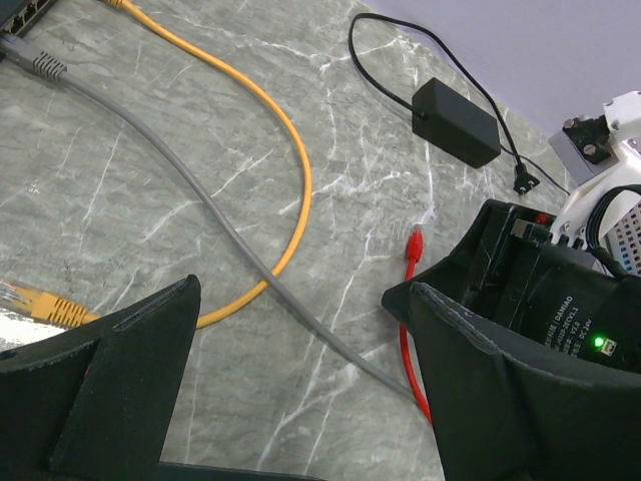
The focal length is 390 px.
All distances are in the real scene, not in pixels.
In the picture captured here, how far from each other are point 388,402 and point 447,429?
0.661ft

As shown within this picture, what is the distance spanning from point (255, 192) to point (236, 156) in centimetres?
3.2

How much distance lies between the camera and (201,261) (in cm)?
26.0

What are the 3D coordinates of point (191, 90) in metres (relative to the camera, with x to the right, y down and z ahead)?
(-0.099, -0.119, 0.304)

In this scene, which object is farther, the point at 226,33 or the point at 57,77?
the point at 226,33

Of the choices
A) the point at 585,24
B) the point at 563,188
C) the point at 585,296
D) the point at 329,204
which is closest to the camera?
the point at 585,296

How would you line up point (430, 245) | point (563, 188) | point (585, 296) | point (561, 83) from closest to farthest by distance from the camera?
point (585, 296)
point (430, 245)
point (561, 83)
point (563, 188)

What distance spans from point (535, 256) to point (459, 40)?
16.79 inches

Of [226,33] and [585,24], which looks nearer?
[226,33]

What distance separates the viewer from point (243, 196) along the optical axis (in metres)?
0.29

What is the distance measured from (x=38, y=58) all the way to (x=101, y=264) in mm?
132

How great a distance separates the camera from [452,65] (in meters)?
0.54

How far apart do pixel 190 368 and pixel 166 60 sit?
231mm

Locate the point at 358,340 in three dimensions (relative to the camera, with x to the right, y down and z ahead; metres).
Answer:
(0.030, 0.075, 0.301)

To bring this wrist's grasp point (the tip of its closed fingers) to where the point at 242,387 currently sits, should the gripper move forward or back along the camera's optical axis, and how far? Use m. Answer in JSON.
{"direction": "forward", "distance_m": 0.095}

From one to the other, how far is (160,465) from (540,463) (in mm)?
181

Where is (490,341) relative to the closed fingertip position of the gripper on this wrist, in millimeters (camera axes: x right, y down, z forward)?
(45, 5, -60)

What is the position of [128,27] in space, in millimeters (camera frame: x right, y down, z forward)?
(-145, -164, 295)

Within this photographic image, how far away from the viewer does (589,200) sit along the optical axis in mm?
208

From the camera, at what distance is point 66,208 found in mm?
229

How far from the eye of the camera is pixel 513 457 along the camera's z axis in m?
0.07

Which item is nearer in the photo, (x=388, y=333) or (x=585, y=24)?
(x=388, y=333)

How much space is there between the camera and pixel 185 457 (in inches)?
8.47

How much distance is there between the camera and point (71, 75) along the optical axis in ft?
0.80

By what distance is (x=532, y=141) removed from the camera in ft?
1.94

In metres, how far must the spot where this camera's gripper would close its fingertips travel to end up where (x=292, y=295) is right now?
0.14

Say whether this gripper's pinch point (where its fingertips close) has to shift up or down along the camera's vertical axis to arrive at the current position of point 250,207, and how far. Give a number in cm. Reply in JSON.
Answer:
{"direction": "up", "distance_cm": 4.4}
